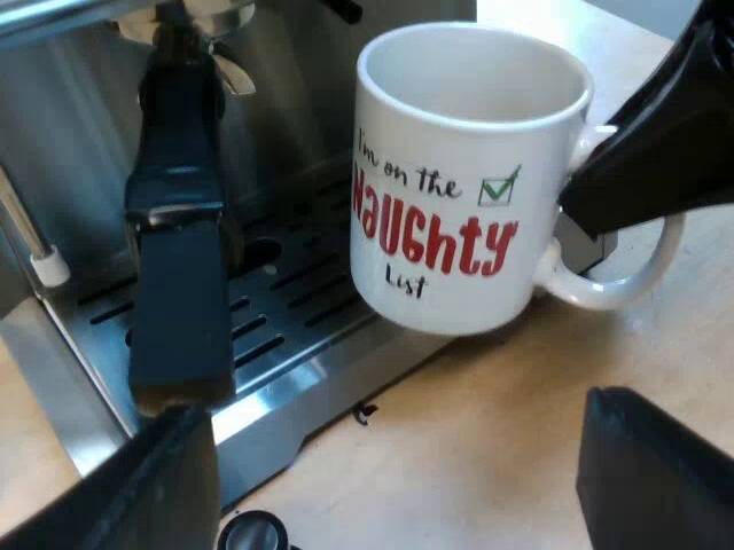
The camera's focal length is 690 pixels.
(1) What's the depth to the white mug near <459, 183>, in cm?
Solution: 22.2
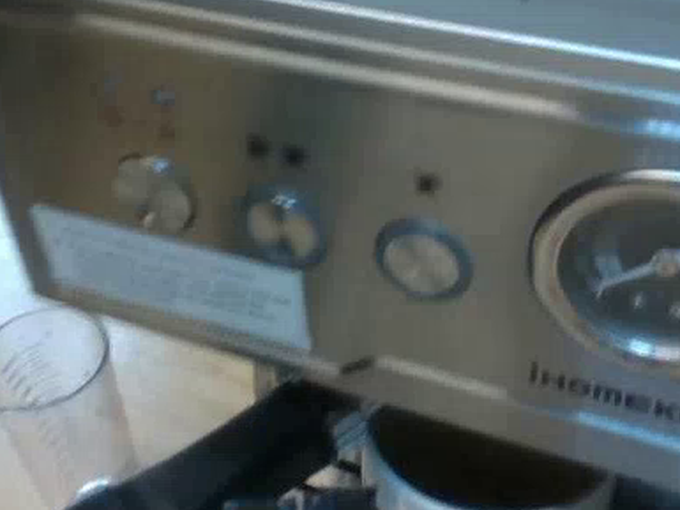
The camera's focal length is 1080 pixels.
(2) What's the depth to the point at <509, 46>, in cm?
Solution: 17.5
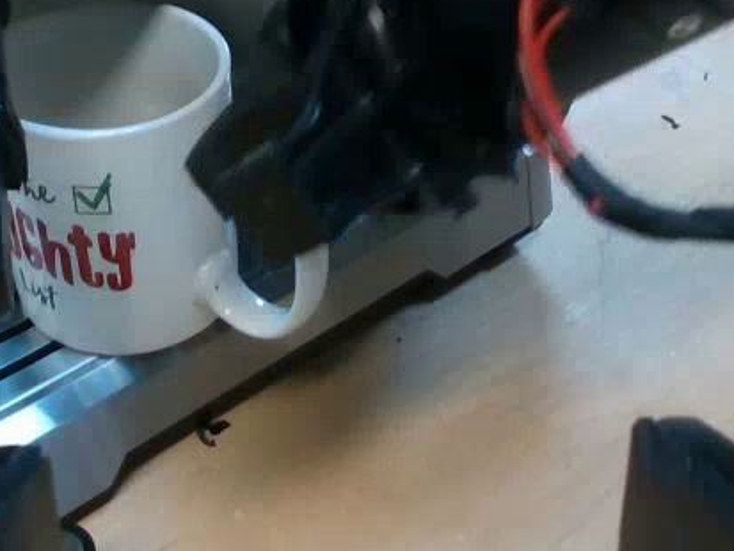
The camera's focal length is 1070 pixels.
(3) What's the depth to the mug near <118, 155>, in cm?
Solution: 30.7
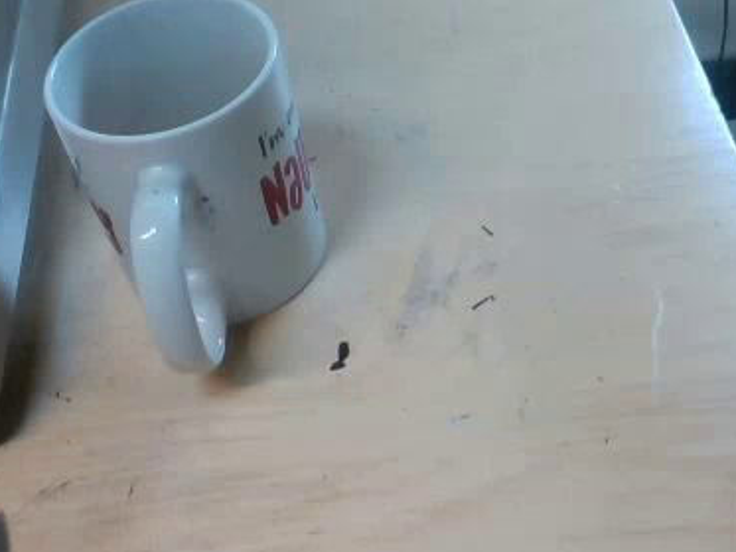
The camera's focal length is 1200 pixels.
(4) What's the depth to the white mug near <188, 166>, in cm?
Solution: 39.2
